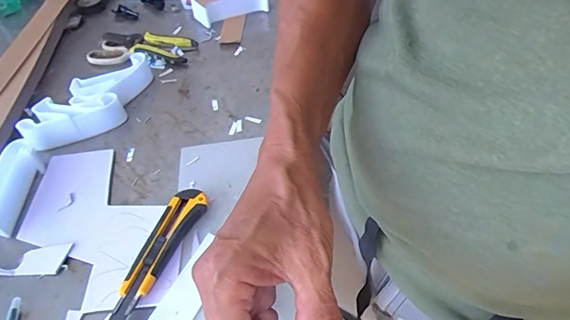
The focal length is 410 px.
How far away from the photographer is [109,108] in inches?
22.93

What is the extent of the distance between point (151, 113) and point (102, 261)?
255mm

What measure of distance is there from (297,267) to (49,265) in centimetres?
35.7

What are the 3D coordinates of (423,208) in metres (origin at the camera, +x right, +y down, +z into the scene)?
(0.091, 0.032, 0.272)

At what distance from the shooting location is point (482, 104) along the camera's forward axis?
223mm

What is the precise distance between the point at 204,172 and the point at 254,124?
10.6 centimetres

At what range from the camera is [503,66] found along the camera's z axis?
8.78 inches

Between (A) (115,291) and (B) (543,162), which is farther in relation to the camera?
(A) (115,291)

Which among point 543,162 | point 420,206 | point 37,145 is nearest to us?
point 543,162

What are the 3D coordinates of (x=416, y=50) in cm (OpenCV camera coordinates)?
(8.2, -6.9, 26.2)

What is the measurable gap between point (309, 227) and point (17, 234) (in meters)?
0.42

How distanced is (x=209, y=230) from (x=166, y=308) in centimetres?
9.5

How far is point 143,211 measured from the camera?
48.8cm

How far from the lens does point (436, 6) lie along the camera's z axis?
0.855 feet

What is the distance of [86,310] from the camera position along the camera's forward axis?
40.8 centimetres

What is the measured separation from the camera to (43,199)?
0.51 metres

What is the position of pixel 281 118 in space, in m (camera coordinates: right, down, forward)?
(-0.002, -0.027, 0.271)

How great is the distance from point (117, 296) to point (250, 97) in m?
0.34

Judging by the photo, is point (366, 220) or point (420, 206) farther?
point (366, 220)

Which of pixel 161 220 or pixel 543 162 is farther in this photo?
pixel 161 220

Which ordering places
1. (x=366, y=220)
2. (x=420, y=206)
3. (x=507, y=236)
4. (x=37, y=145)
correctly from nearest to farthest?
(x=507, y=236) < (x=420, y=206) < (x=366, y=220) < (x=37, y=145)

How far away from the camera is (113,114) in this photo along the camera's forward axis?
59.2 cm

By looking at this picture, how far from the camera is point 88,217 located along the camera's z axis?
483 mm
